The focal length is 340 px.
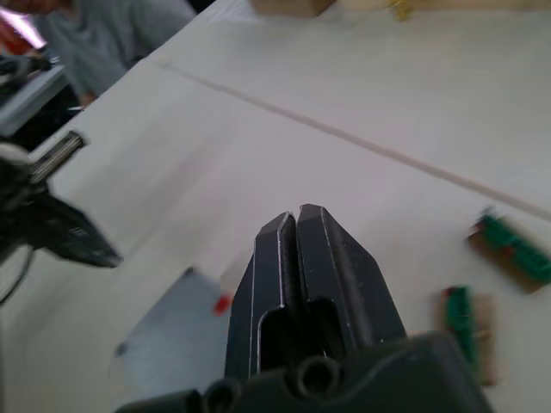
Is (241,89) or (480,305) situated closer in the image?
(480,305)

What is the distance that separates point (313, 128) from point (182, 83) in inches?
9.36

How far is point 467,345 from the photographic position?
6.12 inches

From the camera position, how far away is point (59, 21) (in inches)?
34.92

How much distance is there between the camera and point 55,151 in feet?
0.69

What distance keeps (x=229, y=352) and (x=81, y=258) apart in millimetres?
186

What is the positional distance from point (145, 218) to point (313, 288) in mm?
267

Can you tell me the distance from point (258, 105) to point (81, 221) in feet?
0.79

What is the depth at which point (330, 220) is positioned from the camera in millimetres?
79

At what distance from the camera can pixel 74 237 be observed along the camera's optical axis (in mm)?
206

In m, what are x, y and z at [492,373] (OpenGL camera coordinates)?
(0.097, -0.076, -0.149)

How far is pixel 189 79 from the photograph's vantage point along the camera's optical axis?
0.47 metres

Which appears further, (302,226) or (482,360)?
(482,360)

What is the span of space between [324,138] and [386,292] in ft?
0.87

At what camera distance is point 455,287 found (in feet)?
0.57

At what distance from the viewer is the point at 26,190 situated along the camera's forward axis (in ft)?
0.59

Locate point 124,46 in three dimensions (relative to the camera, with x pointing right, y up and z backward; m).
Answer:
(-0.417, 0.435, -0.918)

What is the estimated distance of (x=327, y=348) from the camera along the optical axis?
0.07 meters

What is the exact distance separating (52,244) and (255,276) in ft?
0.64

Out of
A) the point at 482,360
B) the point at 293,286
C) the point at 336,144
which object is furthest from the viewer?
the point at 336,144

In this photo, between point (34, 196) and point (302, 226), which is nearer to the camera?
point (302, 226)

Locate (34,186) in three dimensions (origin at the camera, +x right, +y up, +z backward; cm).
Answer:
(-13.3, 1.0, -18.4)

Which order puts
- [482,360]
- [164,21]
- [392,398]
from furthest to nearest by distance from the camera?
[164,21], [482,360], [392,398]
